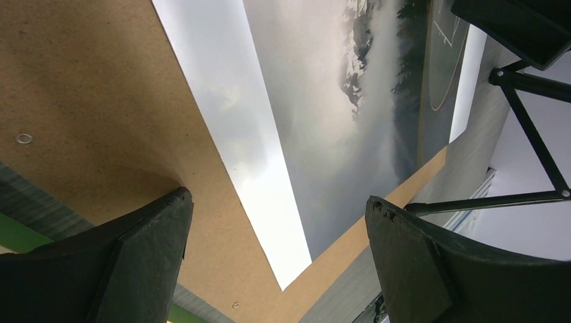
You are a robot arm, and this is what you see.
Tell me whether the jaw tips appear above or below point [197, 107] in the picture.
below
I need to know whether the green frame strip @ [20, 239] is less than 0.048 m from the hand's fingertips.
no
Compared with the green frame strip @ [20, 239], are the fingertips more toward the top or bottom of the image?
top
